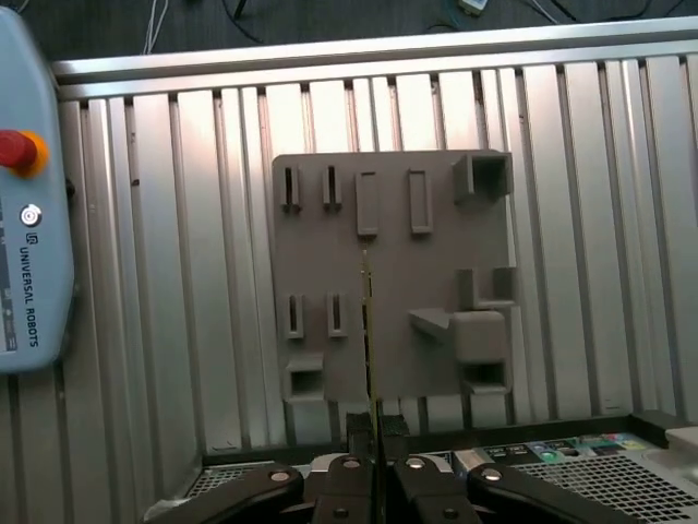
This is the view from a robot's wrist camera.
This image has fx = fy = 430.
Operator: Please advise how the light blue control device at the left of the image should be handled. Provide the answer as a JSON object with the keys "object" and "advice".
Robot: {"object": "light blue control device", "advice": "Hold it by its casing, avoid dropping it, and do not press its red button unintentionally."}
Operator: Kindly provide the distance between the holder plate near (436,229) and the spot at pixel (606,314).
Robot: 0.177 metres
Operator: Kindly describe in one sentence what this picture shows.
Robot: The picture shows a grey plate with various slots and raised holders on a ribbed metal surface, viewed from above a dark gripper, with part of a Universal Robots control device at the left.
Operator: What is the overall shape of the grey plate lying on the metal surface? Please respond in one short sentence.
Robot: The plate is roughly square.
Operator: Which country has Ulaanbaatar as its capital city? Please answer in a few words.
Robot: Mongolia
